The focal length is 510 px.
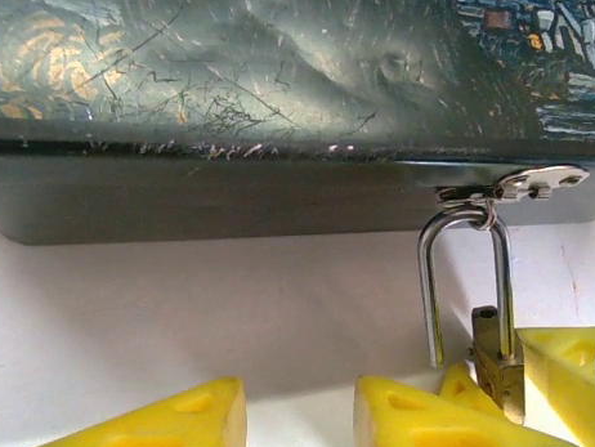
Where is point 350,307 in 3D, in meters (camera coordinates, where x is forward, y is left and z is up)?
(0.177, -0.019, -0.029)

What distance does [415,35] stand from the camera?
0.307 feet

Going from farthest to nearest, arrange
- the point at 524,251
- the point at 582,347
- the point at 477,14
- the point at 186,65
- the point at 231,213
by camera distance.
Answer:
the point at 524,251 > the point at 582,347 > the point at 231,213 > the point at 477,14 > the point at 186,65

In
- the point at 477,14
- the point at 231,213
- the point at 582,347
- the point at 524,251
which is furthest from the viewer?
the point at 524,251

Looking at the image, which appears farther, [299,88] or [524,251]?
[524,251]

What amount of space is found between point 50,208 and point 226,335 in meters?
0.073

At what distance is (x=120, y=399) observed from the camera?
14.4 centimetres

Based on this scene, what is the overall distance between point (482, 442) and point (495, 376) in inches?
3.80

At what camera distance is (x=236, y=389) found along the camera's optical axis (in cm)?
8.5

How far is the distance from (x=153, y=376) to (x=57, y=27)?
0.107 metres

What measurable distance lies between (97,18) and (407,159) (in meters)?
0.054

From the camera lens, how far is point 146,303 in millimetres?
152

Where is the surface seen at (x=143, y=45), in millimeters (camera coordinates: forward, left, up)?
(74, 23, 26)

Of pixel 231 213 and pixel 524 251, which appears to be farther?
pixel 524 251

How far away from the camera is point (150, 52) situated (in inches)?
2.93

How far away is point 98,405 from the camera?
0.142m

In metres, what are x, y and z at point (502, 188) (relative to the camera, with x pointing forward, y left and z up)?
(0.109, -0.044, 0.008)

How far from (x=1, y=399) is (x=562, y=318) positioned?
20.4 centimetres

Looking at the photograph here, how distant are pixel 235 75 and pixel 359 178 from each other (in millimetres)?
30

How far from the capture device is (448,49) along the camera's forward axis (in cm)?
9.6

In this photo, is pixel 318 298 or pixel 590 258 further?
pixel 590 258

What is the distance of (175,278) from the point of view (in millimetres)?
157

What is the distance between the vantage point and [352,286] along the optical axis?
0.179 metres
